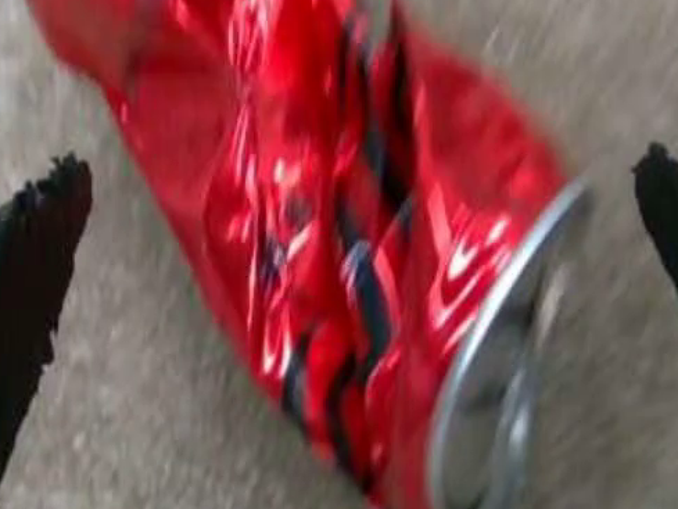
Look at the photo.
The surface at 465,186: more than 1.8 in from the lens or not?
Yes
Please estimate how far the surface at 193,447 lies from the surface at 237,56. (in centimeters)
The Euclidean distance from the surface at 193,447 to the surface at 237,56 measures 6.6 cm.
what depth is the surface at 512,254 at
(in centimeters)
Relative to the camera, the surface at 512,254 sits at a depth of 10.5 cm.
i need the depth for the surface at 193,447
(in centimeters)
Looking through the camera, the surface at 193,447 is about 15.1 cm away.
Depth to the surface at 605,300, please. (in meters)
The distance from the camera to the surface at 605,300 is 0.148 m.
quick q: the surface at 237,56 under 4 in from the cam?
No
